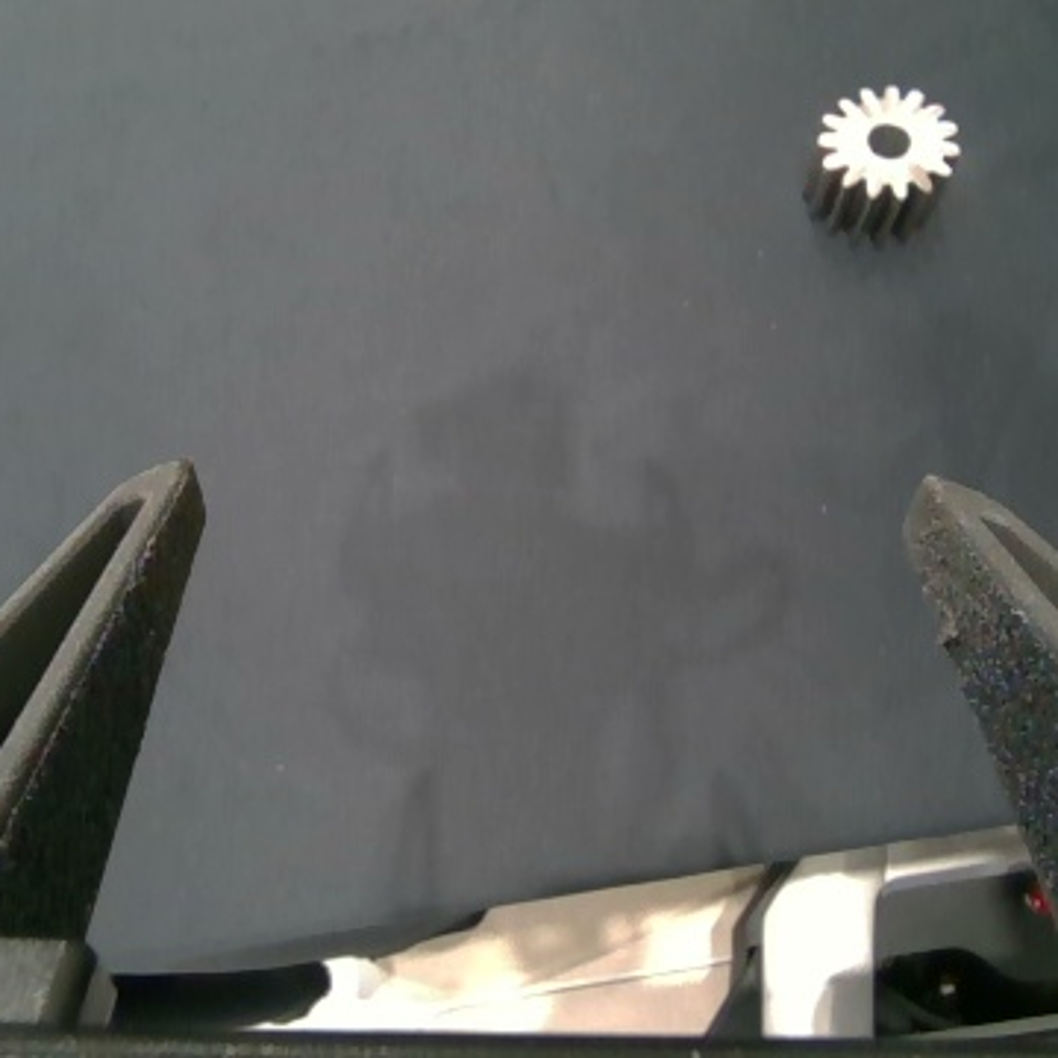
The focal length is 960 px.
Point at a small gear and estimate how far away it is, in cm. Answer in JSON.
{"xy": [883, 160], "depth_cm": 35.3}
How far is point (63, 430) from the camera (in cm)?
38.7
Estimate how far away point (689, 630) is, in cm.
33.9
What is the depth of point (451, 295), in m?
0.389
